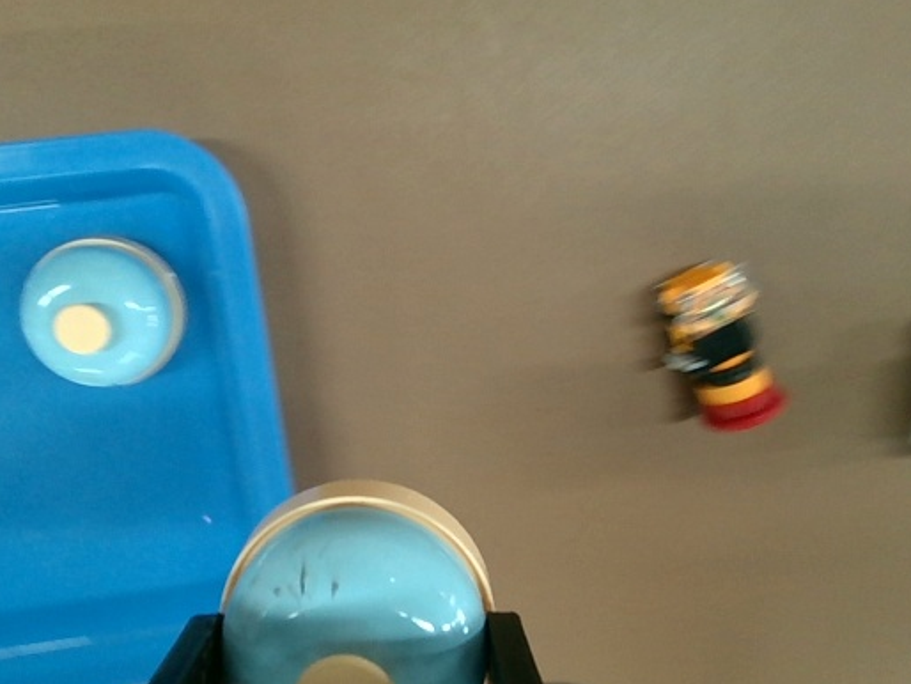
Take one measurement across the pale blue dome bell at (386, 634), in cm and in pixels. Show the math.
Physical size ≈ 5.4 cm
Edge pixels: (222, 634), (486, 634)
Size in the image = 486 - 222 = 264 px
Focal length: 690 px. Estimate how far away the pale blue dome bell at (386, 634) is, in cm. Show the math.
Distance = focal length * physical size / size in the image = 690 * 5.4 / 264 = 14.1 cm
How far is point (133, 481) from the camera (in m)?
0.328
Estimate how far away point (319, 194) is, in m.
0.300
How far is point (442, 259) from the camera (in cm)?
31.5
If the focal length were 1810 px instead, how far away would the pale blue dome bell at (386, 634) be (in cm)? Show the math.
Distance = focal length * physical size / size in the image = 1810 * 5.4 / 264 = 37.0 cm
